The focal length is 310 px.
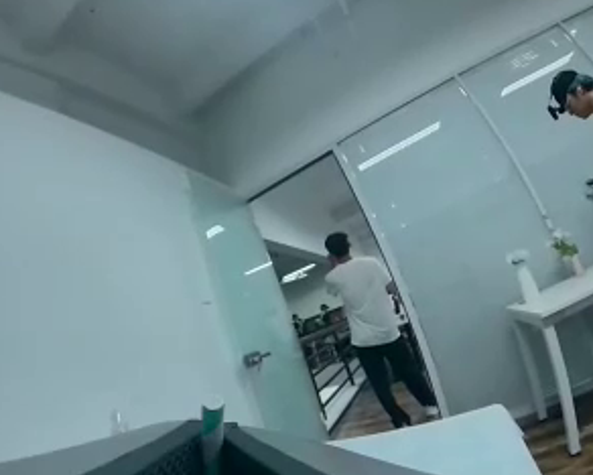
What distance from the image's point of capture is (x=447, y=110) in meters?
2.220

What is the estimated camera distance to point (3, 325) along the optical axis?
2.222 ft

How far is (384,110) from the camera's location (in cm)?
240.0

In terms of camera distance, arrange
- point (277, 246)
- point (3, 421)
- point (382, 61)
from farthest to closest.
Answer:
point (277, 246) > point (382, 61) > point (3, 421)

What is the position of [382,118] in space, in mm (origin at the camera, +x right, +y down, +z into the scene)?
(692, -920, 2401)

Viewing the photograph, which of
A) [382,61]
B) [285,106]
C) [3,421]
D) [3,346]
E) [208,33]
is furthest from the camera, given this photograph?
[285,106]

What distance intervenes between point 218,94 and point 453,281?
2760 millimetres

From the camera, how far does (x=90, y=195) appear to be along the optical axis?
4.153 ft

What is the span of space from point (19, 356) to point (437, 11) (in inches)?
138.25

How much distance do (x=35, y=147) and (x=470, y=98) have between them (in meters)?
2.763

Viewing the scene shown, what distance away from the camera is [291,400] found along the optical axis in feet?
6.220

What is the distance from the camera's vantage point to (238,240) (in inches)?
88.76

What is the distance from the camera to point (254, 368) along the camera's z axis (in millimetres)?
1663

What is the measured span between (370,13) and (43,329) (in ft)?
10.849

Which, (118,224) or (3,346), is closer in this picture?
(3,346)

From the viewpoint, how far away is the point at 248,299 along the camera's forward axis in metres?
1.985

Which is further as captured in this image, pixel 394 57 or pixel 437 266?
pixel 394 57

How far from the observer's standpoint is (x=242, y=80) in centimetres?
294.5

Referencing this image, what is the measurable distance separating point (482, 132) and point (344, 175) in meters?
1.062

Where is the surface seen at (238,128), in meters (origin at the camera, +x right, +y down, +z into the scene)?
(-0.531, -1.067, 2.902)

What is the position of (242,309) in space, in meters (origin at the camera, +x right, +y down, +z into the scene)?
(-0.325, 0.449, 1.858)

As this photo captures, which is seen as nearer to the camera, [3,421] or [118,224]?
[3,421]

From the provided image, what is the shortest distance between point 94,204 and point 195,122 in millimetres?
2019
